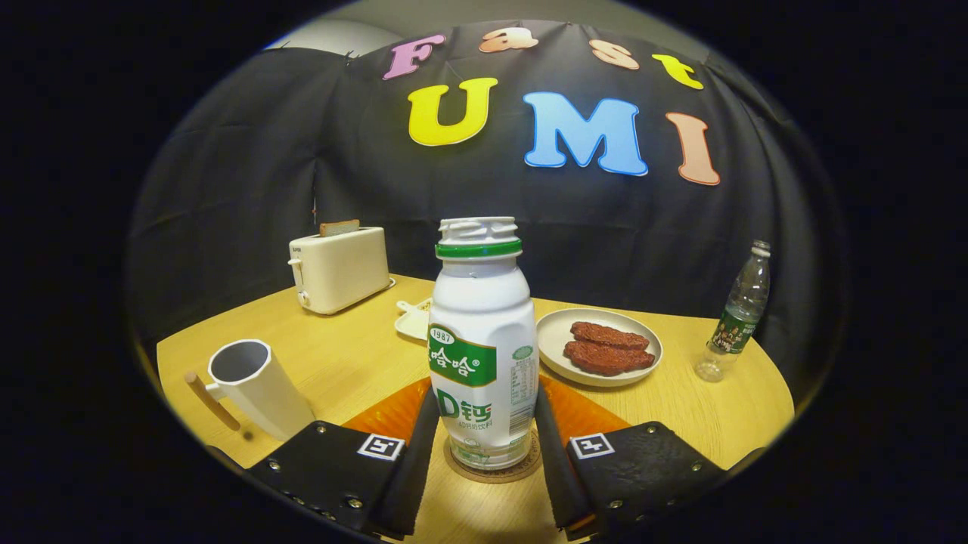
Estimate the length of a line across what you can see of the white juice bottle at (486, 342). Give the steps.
Physical size ≈ 5.0 cm
Opposite edges: (429, 346), (536, 340)
Size in the image = √((536 − 429)² + (346 − 340)²) = 107 px
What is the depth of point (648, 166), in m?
0.527
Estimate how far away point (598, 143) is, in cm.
55.1
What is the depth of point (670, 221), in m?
0.560
